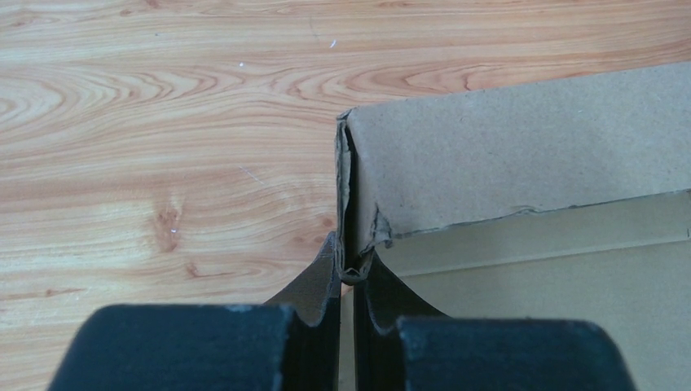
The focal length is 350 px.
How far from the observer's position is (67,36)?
247mm

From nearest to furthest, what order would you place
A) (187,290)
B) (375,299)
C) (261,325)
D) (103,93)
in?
1. (261,325)
2. (375,299)
3. (187,290)
4. (103,93)

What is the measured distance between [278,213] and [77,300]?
0.114 meters

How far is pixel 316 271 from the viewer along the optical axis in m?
0.098

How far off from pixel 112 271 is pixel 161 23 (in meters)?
0.177

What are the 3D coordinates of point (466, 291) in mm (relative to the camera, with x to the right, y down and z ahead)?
(59, 48, 182)

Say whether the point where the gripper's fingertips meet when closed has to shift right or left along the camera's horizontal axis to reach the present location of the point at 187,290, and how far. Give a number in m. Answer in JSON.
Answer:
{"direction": "left", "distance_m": 0.086}

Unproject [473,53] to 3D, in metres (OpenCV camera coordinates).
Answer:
(0.084, -0.100, 0.240)

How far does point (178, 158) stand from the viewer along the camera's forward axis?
0.701 ft

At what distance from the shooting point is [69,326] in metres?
0.180

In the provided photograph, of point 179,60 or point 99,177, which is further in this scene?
point 179,60

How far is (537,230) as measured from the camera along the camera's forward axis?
0.189 m

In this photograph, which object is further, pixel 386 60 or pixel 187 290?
pixel 386 60

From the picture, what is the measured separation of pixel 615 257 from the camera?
0.613ft

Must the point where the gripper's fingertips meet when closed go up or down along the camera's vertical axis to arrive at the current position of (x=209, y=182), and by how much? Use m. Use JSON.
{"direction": "up", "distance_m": 0.027}

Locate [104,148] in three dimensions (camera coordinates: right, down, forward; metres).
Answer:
(-0.153, -0.031, 0.216)

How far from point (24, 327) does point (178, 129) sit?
0.132 metres

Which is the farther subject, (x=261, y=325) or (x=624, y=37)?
(x=624, y=37)

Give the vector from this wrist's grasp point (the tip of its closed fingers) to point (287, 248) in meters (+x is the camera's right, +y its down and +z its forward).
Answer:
(-0.034, 0.010, 0.045)

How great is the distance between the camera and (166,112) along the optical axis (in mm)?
225

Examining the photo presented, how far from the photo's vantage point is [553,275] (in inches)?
7.23

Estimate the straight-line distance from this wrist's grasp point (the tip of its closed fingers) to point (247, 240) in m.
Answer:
0.073

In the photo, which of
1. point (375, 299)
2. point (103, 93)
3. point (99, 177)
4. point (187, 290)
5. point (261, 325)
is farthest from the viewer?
point (103, 93)

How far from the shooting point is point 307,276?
0.095 metres

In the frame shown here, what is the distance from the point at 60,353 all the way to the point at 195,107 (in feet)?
0.504

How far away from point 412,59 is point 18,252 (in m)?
0.263

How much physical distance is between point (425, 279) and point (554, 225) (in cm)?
7.7
